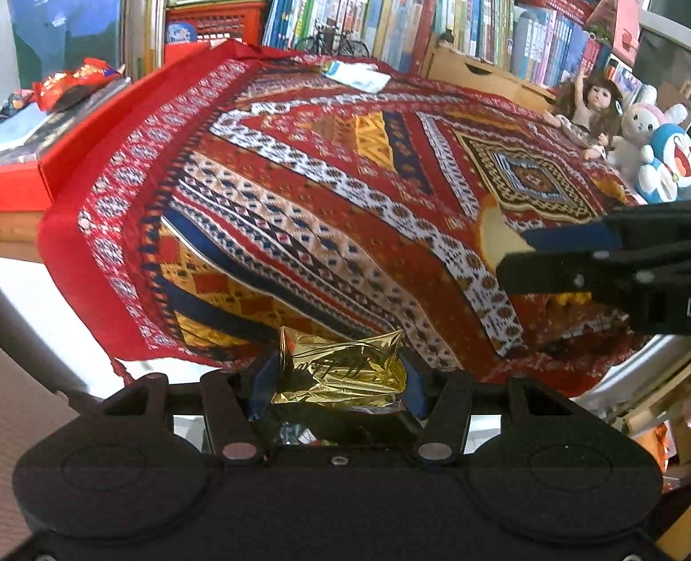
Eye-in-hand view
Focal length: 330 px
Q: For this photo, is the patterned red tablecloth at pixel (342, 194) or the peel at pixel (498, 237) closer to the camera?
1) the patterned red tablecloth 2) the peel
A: 2
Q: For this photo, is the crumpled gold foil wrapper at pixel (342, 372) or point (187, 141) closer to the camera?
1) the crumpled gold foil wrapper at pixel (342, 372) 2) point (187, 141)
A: 1
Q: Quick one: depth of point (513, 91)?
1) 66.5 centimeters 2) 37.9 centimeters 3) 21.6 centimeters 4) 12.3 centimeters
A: 1
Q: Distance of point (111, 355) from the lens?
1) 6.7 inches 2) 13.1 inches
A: 2
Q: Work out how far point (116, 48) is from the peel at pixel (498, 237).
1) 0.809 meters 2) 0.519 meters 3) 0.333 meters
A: 2
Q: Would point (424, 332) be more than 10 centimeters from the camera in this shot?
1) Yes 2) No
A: 1
